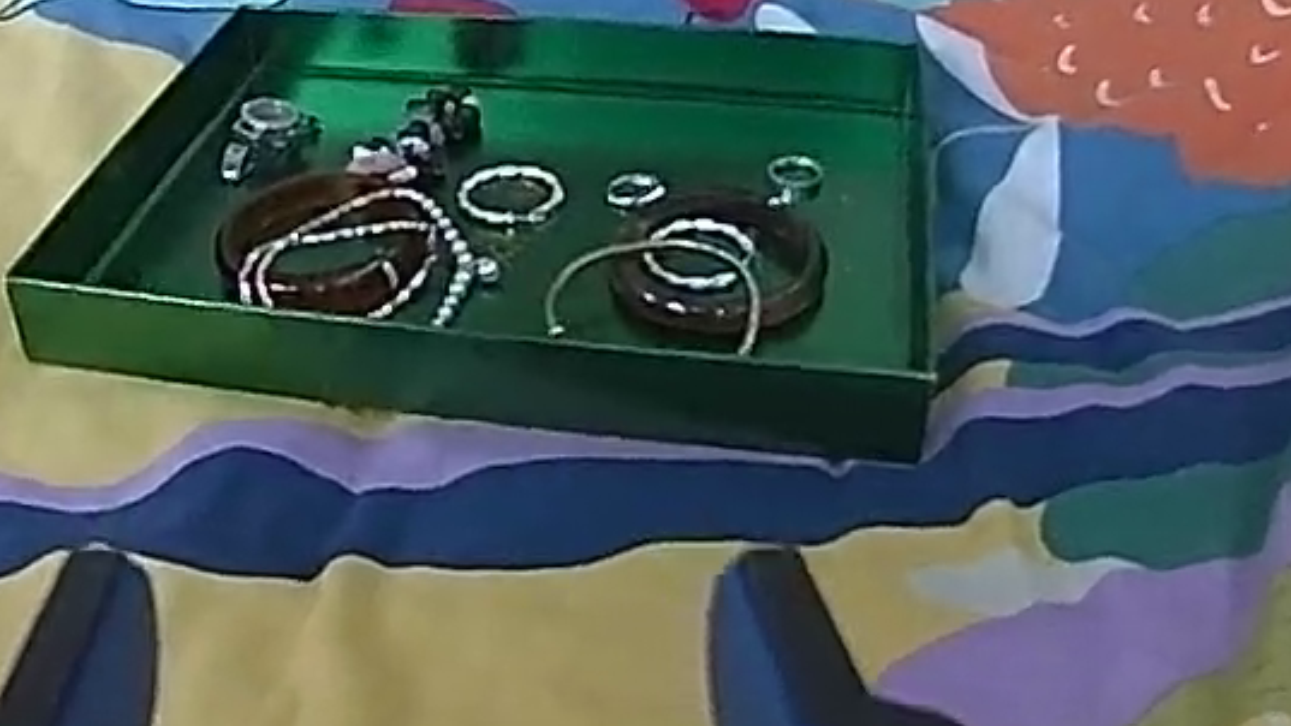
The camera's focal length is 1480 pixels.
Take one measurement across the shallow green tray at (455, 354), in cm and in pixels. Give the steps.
True size ≈ 31.4 cm
Edge pixels: (84, 185), (929, 255)
Apparent size = √((929 - 84)² + (255 - 185)²) = 848 px
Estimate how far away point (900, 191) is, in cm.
54.3
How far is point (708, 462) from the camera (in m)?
0.428
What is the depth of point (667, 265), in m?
0.512
